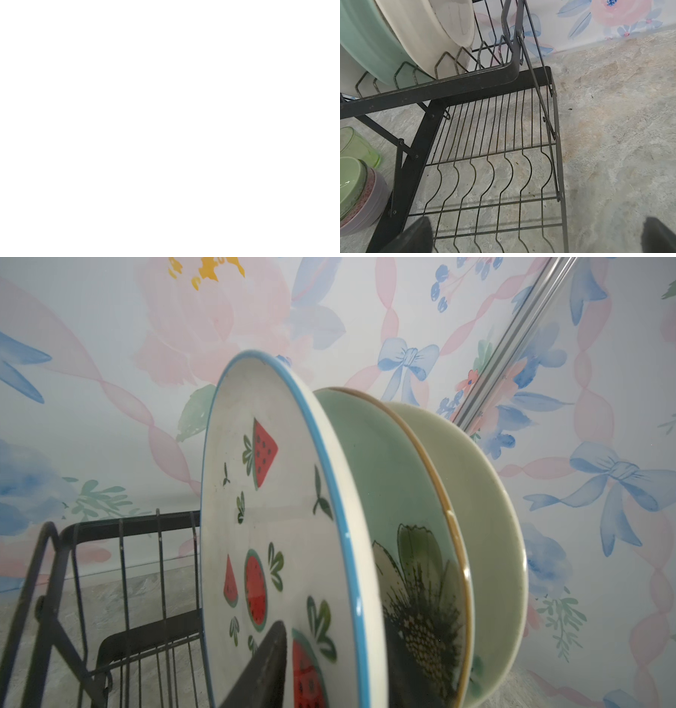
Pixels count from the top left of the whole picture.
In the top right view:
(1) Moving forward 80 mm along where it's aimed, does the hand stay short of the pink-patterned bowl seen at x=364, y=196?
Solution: Yep.
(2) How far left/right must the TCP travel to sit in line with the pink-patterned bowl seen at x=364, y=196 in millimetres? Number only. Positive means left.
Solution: 288
